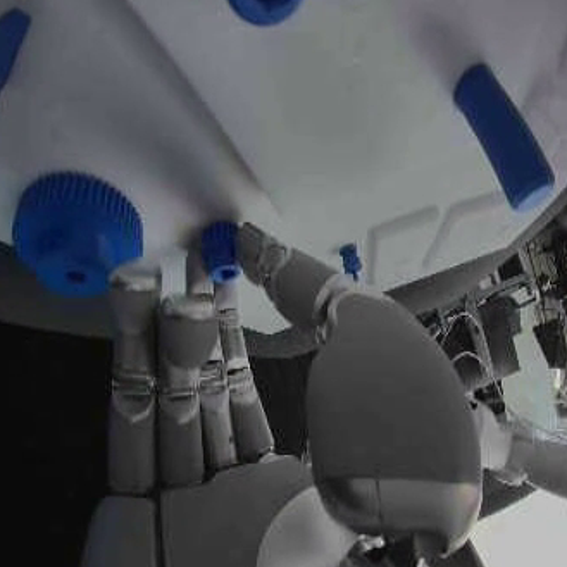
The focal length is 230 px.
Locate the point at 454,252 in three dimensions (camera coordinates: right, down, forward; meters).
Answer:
(0.182, -0.032, 0.211)

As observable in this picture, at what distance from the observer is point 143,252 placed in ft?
0.382

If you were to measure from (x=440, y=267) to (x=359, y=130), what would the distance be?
0.815ft

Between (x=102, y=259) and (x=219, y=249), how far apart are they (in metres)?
0.052

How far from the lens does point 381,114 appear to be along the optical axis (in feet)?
0.223

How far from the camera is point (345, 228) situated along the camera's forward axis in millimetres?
148

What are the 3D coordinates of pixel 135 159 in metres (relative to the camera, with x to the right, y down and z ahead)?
(-0.053, -0.038, 0.071)

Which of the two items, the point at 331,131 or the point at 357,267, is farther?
the point at 357,267

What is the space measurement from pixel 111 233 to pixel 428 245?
0.718ft

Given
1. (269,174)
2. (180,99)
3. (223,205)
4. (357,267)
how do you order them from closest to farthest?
(180,99) < (269,174) < (223,205) < (357,267)

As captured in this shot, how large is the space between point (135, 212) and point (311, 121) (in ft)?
0.251

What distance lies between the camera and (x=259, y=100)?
0.058 metres

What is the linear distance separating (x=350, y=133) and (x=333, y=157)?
11 millimetres

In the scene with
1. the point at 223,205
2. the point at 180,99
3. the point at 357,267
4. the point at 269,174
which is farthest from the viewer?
the point at 357,267

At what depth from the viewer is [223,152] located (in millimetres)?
82

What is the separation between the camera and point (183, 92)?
0.059m

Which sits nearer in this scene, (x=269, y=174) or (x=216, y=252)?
(x=269, y=174)

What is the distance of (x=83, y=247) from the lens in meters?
0.070

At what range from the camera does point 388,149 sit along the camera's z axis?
82 mm

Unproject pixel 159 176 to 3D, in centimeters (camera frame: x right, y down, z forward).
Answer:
(-4.8, -3.5, 8.1)

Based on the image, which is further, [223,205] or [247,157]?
[223,205]

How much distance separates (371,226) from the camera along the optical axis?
151 mm

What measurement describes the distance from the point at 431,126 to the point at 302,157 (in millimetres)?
53
